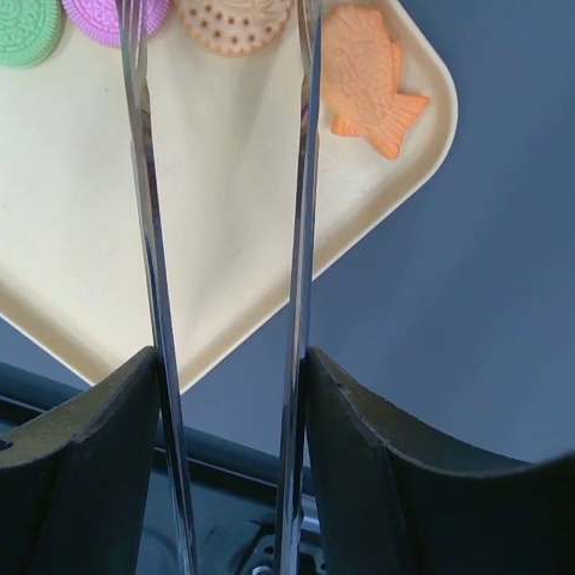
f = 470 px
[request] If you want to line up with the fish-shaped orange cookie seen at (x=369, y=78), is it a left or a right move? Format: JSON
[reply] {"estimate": "right"}
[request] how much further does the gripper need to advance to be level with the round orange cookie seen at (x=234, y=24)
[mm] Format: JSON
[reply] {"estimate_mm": 119}
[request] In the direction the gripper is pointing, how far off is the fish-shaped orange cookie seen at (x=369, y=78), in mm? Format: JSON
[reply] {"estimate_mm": 103}
